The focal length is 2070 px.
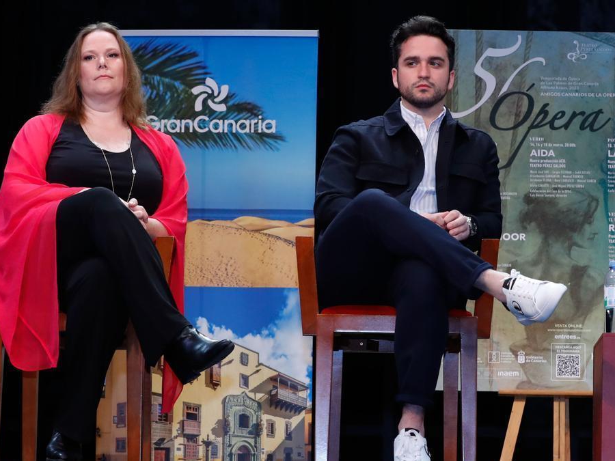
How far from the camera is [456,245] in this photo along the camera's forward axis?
5.26m

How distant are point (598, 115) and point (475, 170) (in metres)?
2.10

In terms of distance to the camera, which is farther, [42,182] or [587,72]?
[587,72]

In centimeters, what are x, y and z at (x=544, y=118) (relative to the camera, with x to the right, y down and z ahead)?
(95, -45, 829)

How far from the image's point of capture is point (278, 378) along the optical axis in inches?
304

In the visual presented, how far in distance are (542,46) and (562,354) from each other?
1268 mm

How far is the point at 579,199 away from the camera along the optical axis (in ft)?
26.9

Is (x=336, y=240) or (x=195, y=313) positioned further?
(x=195, y=313)

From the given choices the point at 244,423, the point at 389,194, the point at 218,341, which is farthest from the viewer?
the point at 244,423

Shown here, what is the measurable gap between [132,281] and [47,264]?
338mm

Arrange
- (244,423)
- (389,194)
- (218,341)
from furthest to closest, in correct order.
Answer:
(244,423), (389,194), (218,341)

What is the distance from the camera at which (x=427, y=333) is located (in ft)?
16.9

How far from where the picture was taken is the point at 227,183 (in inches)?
315

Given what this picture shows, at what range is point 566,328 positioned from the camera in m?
8.10

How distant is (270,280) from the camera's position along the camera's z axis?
783 centimetres

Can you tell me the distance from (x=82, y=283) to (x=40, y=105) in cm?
334

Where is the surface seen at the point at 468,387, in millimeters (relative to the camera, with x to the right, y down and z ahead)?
(432, 422, 5545)

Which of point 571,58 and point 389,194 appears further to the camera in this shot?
point 571,58

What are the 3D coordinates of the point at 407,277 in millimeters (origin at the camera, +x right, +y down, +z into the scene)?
(258, 121, 5319)

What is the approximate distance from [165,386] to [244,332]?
187 centimetres

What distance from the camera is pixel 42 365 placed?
557 centimetres

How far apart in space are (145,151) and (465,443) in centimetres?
166

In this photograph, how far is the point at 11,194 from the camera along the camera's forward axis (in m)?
5.90
